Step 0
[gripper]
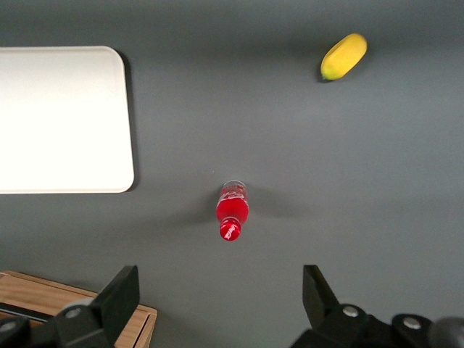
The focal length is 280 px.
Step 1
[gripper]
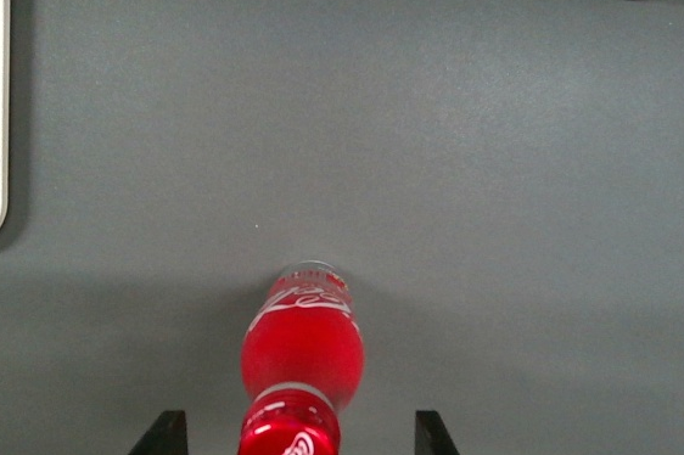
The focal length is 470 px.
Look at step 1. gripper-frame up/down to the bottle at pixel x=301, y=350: Up: 2.2 centimetres
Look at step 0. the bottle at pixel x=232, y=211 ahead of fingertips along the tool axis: 25.1 centimetres
